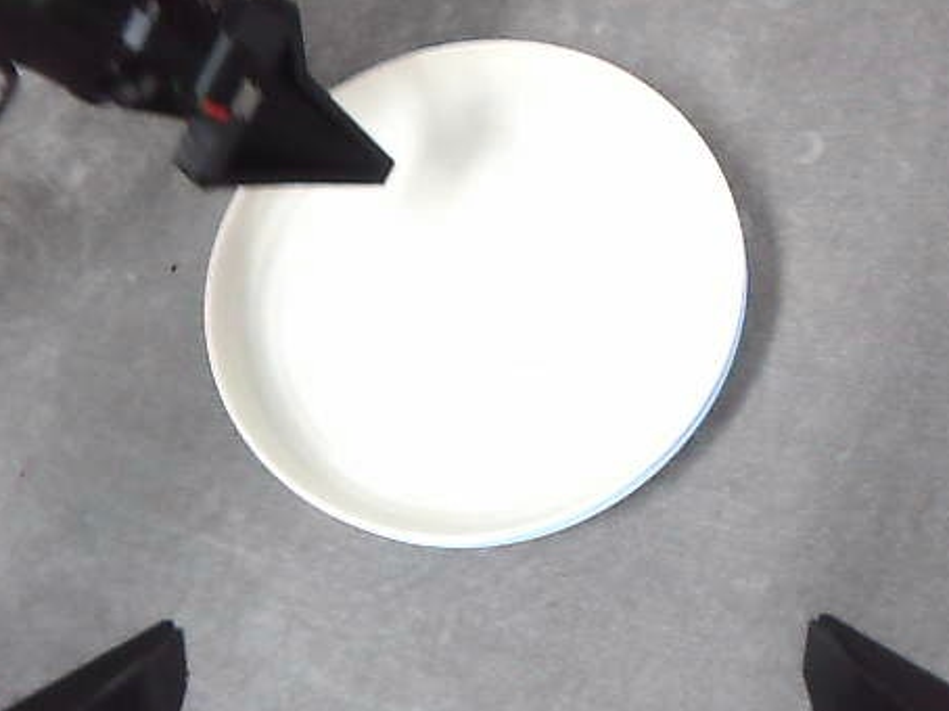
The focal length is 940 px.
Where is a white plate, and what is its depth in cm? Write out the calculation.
Pixel: (463, 352)
Endpoints: (295, 490), (667, 102)
Apparent span = sqrt((667 - 295)**2 + (490 - 102)**2) = 538 px
True span ~ 20.6 cm
Distance from the camera = focal length * true span / apparent span = 940 * 20.6 / 538 = 36.0 cm
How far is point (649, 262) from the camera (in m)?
0.37
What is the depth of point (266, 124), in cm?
31.4
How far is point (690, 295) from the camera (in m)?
0.36
